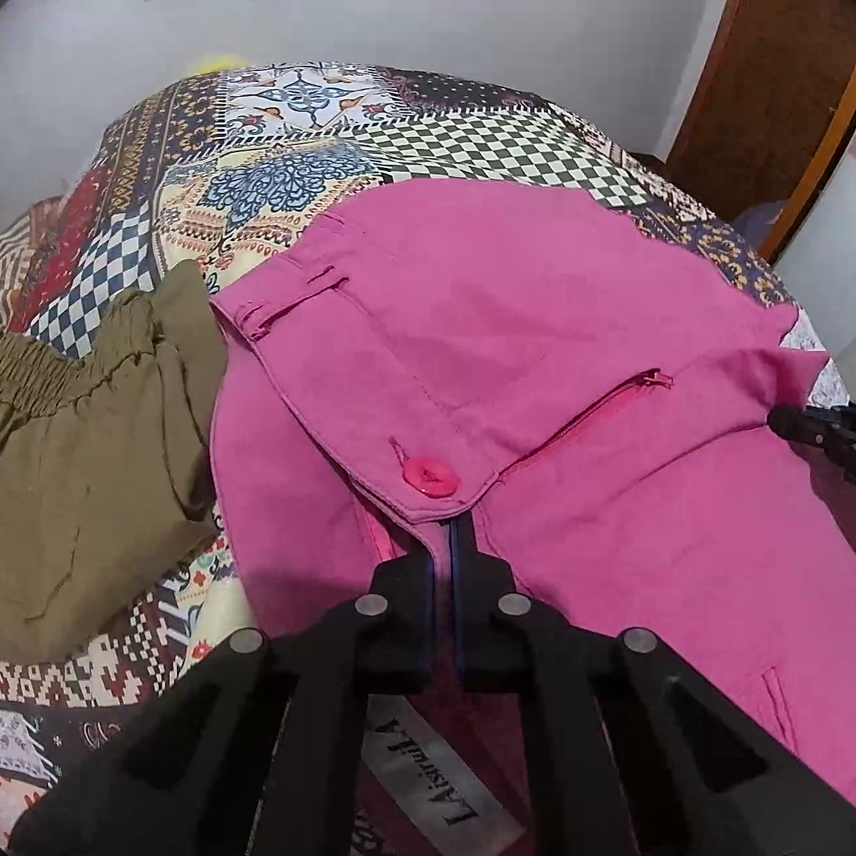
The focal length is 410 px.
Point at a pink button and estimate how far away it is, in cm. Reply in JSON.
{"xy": [430, 477], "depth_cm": 11.4}
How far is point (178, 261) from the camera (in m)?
0.21
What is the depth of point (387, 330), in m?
0.14
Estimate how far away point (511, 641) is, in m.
0.07
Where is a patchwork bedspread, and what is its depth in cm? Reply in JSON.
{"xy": [280, 162], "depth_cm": 23.3}
